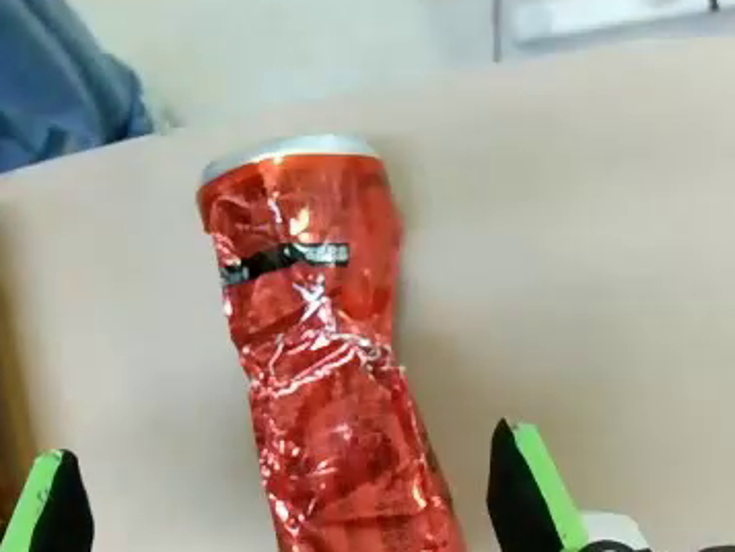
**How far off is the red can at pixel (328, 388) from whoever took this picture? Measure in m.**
0.175

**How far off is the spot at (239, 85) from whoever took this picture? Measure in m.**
1.112

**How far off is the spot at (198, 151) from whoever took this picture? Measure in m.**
0.223

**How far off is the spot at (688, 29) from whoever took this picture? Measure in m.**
1.069

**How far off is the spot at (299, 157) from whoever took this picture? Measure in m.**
0.176

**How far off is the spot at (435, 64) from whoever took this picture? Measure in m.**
1.097

